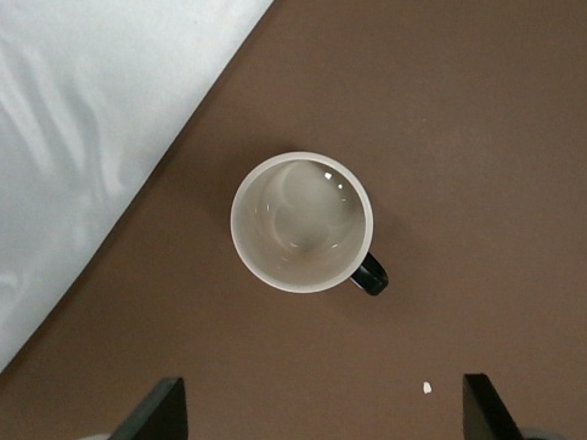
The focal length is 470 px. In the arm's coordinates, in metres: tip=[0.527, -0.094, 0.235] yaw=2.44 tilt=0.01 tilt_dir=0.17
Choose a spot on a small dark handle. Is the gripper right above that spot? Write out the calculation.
Small dark handle: at (371, 276)
Spot straight below the gripper: (339, 273)
Offset right in the image ≈ 0.023 m
Offset up in the image ≈ -0.008 m
Image right, in the arm's axes = (cos(yaw), sin(yaw)) = (cos(2.44), sin(2.44)) = (-0.764, 0.645)
Image up, in the arm's axes = (-sin(yaw), cos(yaw)) = (-0.645, -0.764)
Move = offset right * image right + offset up * image up = 0.023 * (-0.764, 0.645) + (-0.008) * (-0.645, -0.764) = (-0.012, 0.021) m
Target = tip + move = (0.527, -0.094) + (-0.012, 0.021) = (0.515, -0.073) m
Distance to move = sqrt((-0.012)^2 + 0.021^2) = 0.024 m
Lined up (within 0.02 m)? 0.024 >= 0.02, so no
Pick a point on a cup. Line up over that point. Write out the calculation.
Cup: at (300, 220)
Spot straight below the gripper: (339, 273)
Offset right in the image ≈ -0.034 m
Offset up in the image ≈ 0.023 m
Image right, in the arm's axes = (cos(yaw), sin(yaw)) = (cos(2.44), sin(2.44)) = (-0.764, 0.645)
Image up, in the arm's axes = (-sin(yaw), cos(yaw)) = (-0.645, -0.764)
Move = offset right * image right + offset up * image up = -0.034 * (-0.764, 0.645) + 0.023 * (-0.645, -0.764) = (0.011, -0.040) m
Target = tip + move = (0.527, -0.094) + (0.011, -0.040) = (0.538, -0.134) m
Distance to move = sqrt(0.011^2 + (-0.040)^2) = 0.041 m
Already lined up (within 0.02 m)? 0.041 >= 0.02, so no
